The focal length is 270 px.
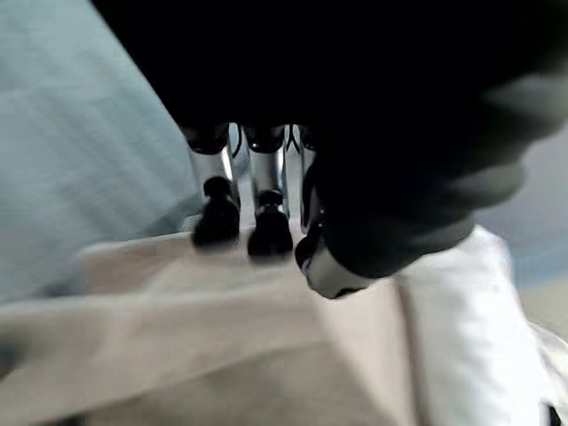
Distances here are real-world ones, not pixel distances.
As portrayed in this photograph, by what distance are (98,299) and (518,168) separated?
22.0 cm

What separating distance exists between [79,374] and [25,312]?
1.94 inches

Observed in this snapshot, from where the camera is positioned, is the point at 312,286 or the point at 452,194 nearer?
the point at 452,194

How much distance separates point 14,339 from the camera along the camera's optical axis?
15.4 cm

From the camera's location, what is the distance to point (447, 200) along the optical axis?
65mm

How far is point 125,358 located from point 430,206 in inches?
7.39

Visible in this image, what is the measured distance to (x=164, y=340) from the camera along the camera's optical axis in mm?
170

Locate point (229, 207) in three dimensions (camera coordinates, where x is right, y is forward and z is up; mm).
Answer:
(-31, 134, 7)

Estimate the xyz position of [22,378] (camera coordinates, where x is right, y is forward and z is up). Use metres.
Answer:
(-0.153, 0.150, -0.089)

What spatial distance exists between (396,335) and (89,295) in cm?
22.4

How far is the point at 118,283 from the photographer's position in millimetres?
197

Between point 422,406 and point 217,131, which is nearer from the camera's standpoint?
point 217,131

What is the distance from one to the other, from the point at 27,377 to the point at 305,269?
175 mm

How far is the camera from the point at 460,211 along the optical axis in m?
0.07

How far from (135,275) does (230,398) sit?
0.11 m

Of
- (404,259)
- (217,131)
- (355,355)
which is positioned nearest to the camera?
(404,259)

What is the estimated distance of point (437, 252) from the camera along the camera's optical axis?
82 millimetres

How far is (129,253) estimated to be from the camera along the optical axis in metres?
0.20

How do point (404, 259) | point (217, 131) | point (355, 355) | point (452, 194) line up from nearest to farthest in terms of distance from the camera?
1. point (452, 194)
2. point (404, 259)
3. point (217, 131)
4. point (355, 355)

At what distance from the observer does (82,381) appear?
6.11 inches

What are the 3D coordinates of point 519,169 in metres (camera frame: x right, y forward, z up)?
(0.053, 0.062, 0.012)

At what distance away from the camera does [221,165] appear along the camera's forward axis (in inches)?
5.28

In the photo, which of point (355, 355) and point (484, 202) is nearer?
point (484, 202)
